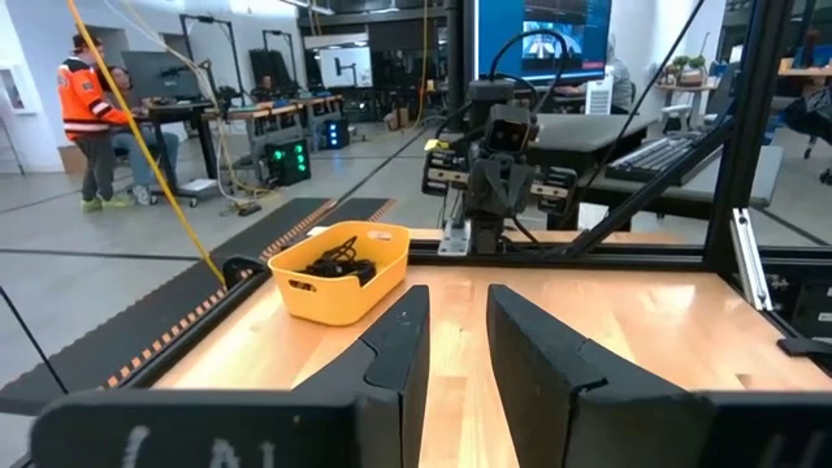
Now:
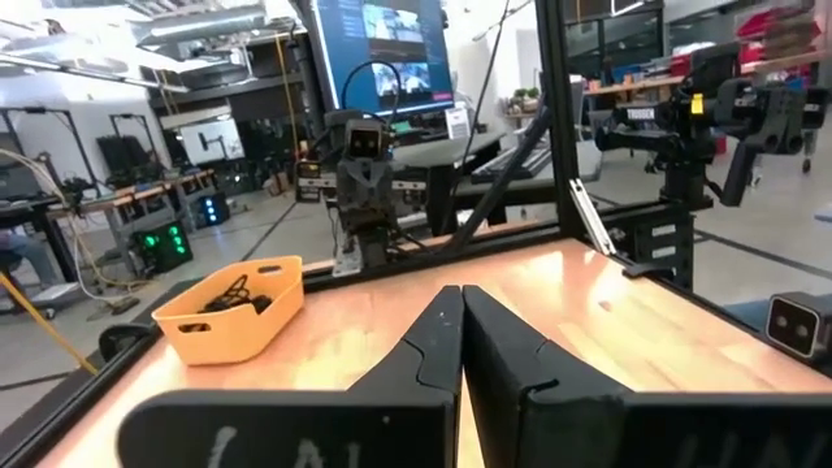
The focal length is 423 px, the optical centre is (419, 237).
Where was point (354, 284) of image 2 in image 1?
[457, 266]
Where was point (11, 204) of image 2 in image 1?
[177, 103]
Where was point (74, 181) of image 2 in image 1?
[226, 89]
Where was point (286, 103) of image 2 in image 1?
[422, 37]
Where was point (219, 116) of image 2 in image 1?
[356, 42]
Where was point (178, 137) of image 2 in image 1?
[317, 58]
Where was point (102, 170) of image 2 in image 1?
[249, 82]
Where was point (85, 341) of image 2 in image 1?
[214, 235]
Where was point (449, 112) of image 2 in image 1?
[595, 83]
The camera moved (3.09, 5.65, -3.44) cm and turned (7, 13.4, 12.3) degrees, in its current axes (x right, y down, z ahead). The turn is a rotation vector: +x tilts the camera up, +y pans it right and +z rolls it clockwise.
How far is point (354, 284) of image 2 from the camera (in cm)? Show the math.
In image 1: (457, 266)
Lens distortion: small
Without the rotation = (457, 266) rotated by (-7, -13.4, -12.3) degrees = (369, 320)
Disparity in y = 320 − 284 = 36 px
Pixels from centre = 320 − 237 = 83 px
Depth = (focal length × move down − pixels from centre × move ahead) / disparity = (423 × 5.65 − 83 × (-3.44)) / 36 = (2389.95 − (-285.52)) / 36 = 2675.47 / 36 = 74.3 cm
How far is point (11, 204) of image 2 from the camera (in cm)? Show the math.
In image 1: (177, 103)
Lens distortion: small
Without the rotation = (177, 103) rotated by (-7, -13.4, -12.3) degrees = (9, 212)
Disparity in y = 212 − 204 = 8 px, too small to triangulate
Depth by eye ≈ 330.7 cm
